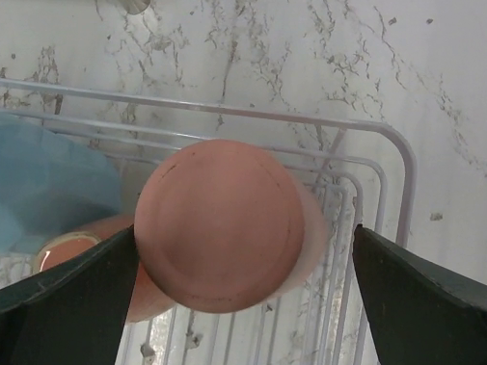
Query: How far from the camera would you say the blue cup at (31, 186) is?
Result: 18.8cm.
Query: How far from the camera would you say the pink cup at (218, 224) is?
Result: 12.9cm.
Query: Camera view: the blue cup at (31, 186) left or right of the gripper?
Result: Left.
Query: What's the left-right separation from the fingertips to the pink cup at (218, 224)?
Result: Left by 0.9cm.
